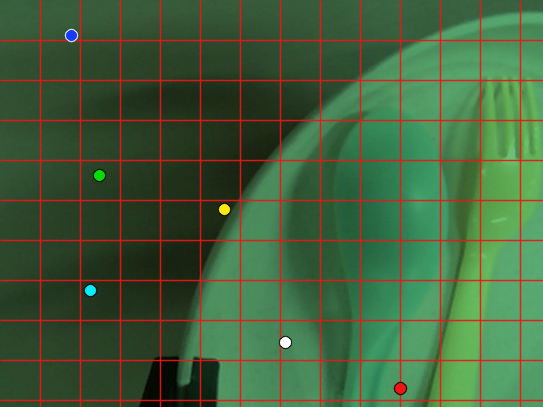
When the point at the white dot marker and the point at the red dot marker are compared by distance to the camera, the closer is the point at the white dot marker.
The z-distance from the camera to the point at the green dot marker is 207 mm.
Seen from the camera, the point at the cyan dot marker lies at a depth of 213 mm.
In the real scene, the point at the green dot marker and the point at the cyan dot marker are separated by 44 mm, point to point.
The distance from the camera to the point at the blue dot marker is 194 mm.
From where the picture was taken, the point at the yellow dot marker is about 227 mm away.
